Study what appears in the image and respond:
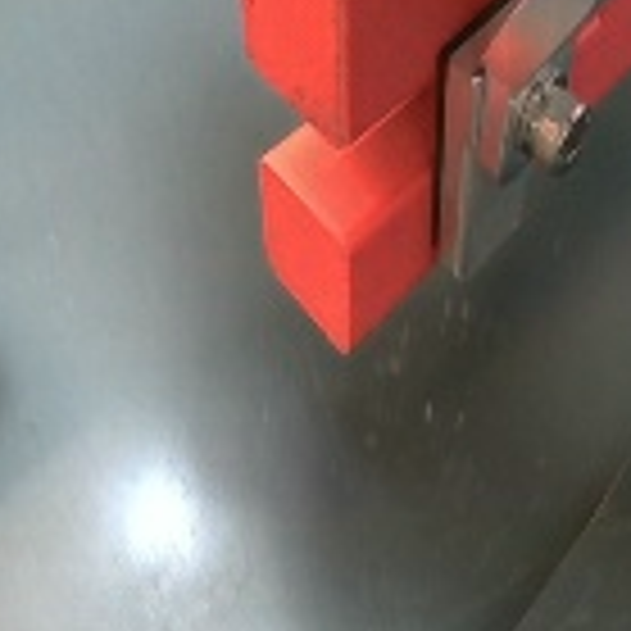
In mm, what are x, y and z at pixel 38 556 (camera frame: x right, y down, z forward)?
(-59, 39, 158)

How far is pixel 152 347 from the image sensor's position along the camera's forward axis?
0.180m

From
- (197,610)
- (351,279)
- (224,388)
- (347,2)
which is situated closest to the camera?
(347,2)

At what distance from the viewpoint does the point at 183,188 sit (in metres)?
0.201

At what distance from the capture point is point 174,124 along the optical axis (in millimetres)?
211

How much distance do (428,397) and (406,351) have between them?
0.011 meters

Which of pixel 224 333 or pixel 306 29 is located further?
pixel 224 333

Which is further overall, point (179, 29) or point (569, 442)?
point (179, 29)

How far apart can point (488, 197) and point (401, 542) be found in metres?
0.063

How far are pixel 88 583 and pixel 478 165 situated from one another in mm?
104

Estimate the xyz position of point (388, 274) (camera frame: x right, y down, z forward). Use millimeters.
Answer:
(14, -6, 133)

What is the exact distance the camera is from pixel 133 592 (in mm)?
155

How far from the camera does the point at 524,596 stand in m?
0.153

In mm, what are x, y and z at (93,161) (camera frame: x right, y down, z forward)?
(-62, -33, 205)

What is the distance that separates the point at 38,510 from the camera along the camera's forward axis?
0.534 feet

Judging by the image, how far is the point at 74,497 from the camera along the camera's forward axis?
164mm

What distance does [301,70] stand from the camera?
0.359 feet

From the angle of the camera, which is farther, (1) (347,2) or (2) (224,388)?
(2) (224,388)

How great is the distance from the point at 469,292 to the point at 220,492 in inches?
2.95

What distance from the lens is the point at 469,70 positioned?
11.2 centimetres

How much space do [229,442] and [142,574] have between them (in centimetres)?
2.9

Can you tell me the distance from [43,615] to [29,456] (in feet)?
0.093

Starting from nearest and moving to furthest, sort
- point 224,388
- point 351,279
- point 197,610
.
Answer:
1. point 351,279
2. point 197,610
3. point 224,388
